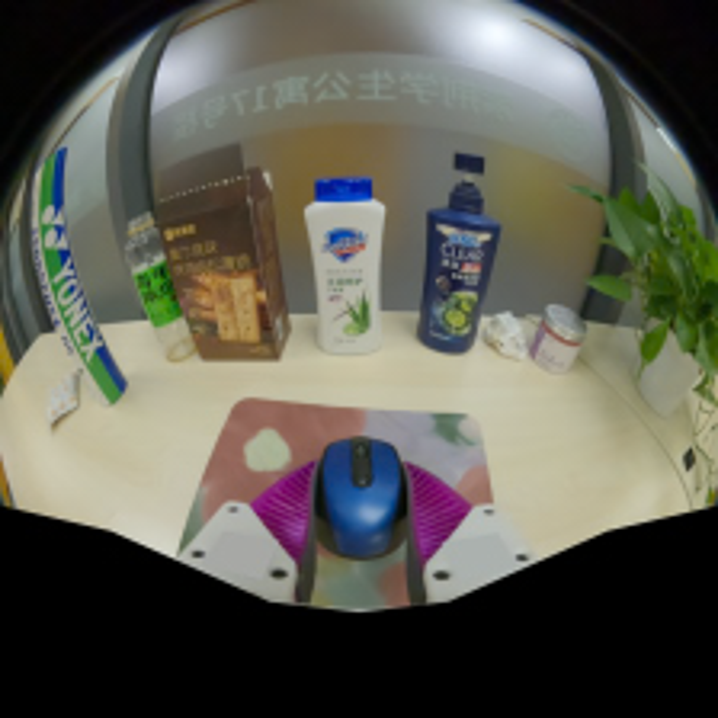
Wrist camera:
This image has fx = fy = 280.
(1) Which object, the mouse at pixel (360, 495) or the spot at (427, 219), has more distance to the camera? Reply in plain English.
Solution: As for the mouse at pixel (360, 495) and the spot at (427, 219), the farther away is the spot at (427, 219).
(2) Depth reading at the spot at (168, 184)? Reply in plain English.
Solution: The spot at (168, 184) lies at roughly 19 centimeters from the camera.
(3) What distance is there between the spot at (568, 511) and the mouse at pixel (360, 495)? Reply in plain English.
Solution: Taking depth into account, the spot at (568, 511) and the mouse at pixel (360, 495) are 22 centimeters apart.
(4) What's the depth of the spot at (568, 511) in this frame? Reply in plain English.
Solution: The spot at (568, 511) has a depth from the camera of 17 centimeters.
